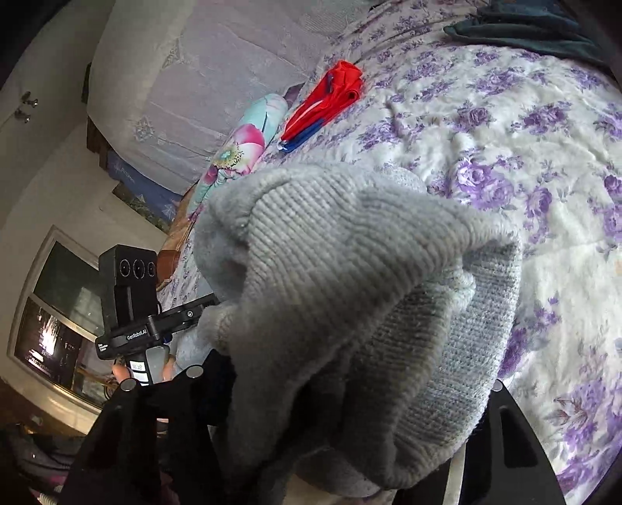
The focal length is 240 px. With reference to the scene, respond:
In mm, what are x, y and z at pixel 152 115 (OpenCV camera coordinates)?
(-760, -710, 781)

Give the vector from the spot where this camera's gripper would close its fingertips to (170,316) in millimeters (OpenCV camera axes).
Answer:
(-114, 4, 34)

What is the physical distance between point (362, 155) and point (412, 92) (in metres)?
0.135

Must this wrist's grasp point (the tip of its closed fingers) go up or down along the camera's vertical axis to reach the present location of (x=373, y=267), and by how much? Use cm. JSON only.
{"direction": "up", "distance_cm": 3.6}

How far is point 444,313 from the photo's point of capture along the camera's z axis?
0.055 m

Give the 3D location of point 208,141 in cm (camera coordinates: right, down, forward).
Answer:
(-49.1, -58.1, 94.6)

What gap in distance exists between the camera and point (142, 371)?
0.541ft

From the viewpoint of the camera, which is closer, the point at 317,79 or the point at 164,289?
the point at 317,79

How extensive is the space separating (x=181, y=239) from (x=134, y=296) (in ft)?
2.566

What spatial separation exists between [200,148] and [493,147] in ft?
3.934

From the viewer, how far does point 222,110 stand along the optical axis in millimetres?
801

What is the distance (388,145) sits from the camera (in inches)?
8.45

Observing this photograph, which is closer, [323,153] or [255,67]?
[323,153]

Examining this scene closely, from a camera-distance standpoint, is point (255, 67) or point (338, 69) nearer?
point (338, 69)

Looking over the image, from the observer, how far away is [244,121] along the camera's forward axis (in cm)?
65.4

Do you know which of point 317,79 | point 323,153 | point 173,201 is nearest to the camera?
point 323,153

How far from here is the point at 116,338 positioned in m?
0.149

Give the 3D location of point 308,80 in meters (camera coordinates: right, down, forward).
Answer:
(-0.013, -0.622, 0.633)

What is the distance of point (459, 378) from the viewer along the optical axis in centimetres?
5.5

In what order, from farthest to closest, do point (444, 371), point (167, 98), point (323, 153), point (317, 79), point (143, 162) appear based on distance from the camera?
1. point (143, 162)
2. point (167, 98)
3. point (317, 79)
4. point (323, 153)
5. point (444, 371)

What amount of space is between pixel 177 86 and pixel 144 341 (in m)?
1.055

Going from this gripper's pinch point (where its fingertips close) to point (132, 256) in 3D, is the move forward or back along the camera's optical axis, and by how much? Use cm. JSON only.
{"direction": "forward", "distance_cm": 7.4}

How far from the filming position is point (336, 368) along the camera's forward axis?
0.203 ft

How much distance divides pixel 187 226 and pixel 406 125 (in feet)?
3.097

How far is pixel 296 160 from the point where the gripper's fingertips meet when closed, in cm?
35.9

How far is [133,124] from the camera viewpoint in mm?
806

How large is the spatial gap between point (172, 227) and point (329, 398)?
1.132 meters
